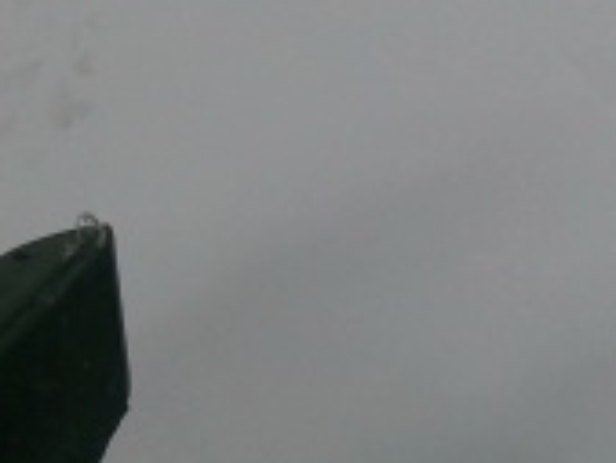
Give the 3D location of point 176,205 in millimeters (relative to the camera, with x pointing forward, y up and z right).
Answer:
(217, 7, -35)

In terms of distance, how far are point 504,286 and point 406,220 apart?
31 millimetres

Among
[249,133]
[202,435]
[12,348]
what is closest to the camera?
[12,348]

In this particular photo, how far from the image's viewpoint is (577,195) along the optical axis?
19.0 centimetres

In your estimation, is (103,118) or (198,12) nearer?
(103,118)

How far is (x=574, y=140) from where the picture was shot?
0.201 metres

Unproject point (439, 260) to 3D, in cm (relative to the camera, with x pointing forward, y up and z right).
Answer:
(18.8, -0.7, 3.2)

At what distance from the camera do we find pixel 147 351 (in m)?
0.191

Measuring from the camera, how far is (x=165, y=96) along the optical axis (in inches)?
9.65

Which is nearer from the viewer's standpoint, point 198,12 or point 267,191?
point 267,191

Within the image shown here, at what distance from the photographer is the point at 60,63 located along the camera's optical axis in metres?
0.266

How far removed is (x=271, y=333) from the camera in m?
0.187

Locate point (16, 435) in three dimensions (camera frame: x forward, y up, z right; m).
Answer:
(0.073, -0.018, -0.026)

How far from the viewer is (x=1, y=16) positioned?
28.9 cm

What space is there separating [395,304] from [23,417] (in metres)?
0.119

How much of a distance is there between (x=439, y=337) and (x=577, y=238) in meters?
0.042

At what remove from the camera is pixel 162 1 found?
27.6 centimetres

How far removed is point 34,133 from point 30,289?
18.1 centimetres

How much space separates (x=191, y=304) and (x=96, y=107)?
0.277ft

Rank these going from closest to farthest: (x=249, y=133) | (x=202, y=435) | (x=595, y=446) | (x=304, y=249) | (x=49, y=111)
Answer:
(x=595, y=446), (x=202, y=435), (x=304, y=249), (x=249, y=133), (x=49, y=111)

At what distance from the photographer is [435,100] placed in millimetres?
221

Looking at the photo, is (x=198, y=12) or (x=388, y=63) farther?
(x=198, y=12)

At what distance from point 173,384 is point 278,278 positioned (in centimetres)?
3.5
